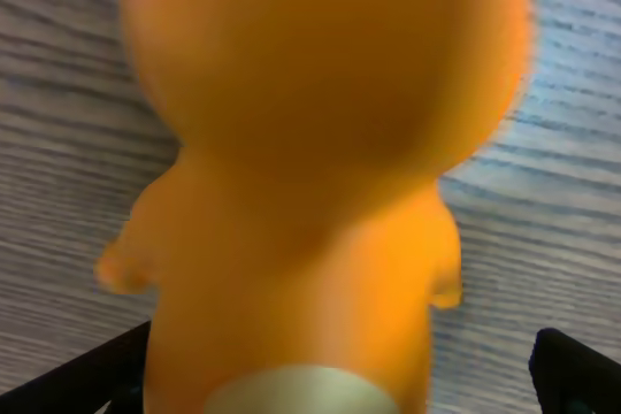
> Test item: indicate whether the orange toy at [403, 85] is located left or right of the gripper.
right
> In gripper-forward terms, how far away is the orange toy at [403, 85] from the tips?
1.2 inches
